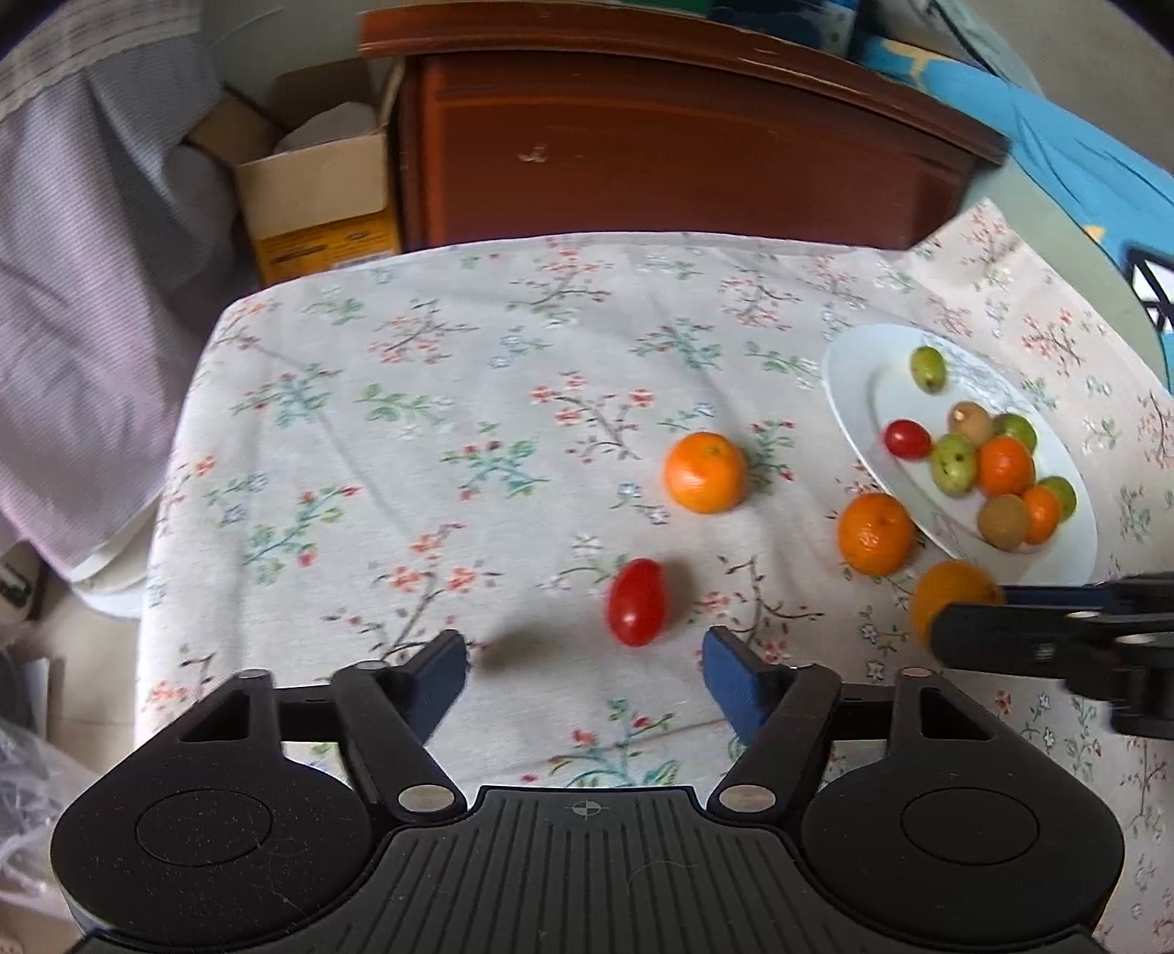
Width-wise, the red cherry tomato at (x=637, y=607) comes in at 1.9cm.
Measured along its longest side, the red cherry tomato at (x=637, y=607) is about 2.9cm.
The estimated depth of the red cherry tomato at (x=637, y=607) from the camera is 17.2cm.
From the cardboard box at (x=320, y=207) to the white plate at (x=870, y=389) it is 41.9cm.
